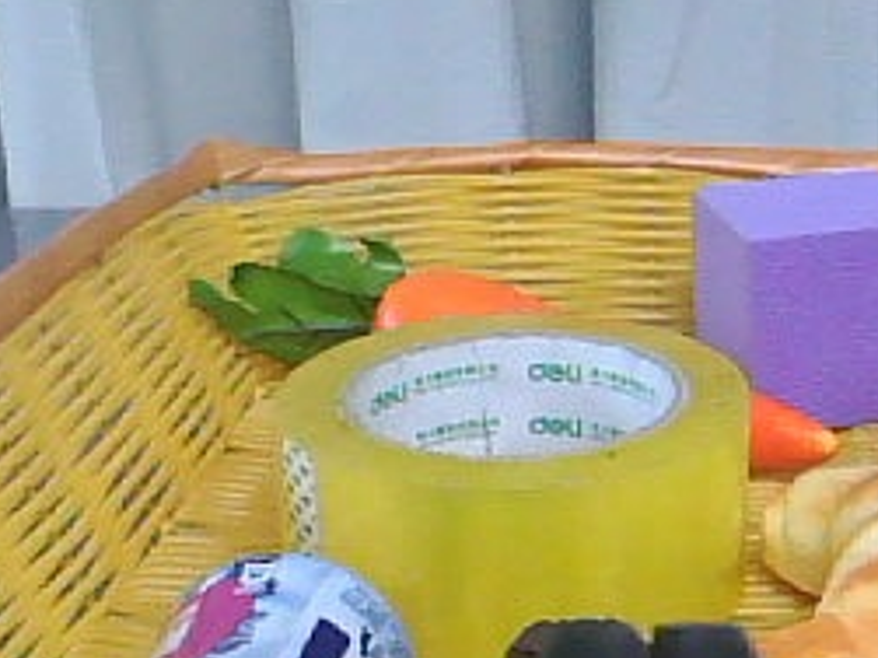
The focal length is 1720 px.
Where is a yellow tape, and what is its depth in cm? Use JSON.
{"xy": [508, 474], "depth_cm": 35.4}
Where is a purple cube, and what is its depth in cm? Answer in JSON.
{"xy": [820, 267], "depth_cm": 47.6}
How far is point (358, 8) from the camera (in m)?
0.732
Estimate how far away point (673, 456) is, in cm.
36.5
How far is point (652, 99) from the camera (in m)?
0.742
